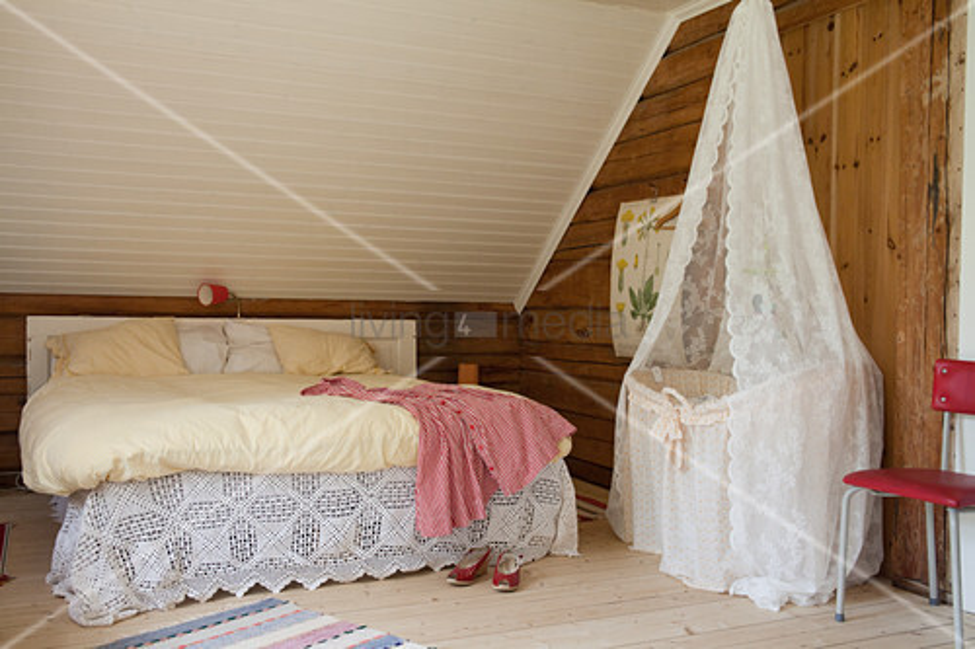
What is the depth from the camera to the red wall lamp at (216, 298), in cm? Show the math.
Edges: (196, 290), (241, 307)
Actual size across the view: about 28.1 cm
Size in pixels = sqrt((241 - 196)^2 + (307 - 290)^2) = 48 px
Focal length: about 880 px
Depth = focal length * actual size / size in pixels = 880 * 28.1 / 48 = 515.2 cm
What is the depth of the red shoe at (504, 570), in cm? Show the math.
Edges: (506, 552), (506, 592)
Actual size across the view: about 14.2 cm
Size in pixels = 592 - 552 = 40 px
Depth = focal length * actual size / size in pixels = 880 * 14.2 / 40 = 312.4 cm
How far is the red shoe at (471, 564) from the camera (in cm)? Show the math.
Edges: (489, 547), (453, 585)
Actual size across the view: about 18.8 cm
Size in pixels = sqrt((489 - 453)^2 + (585 - 547)^2) = 52 px
Depth = focal length * actual size / size in pixels = 880 * 18.8 / 52 = 318.2 cm
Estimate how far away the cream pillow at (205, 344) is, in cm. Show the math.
Edges: (201, 323), (201, 374)
Actual size across the view: about 28.8 cm
Size in pixels = 374 - 323 = 51 px
Depth = focal length * actual size / size in pixels = 880 * 28.8 / 51 = 496.9 cm
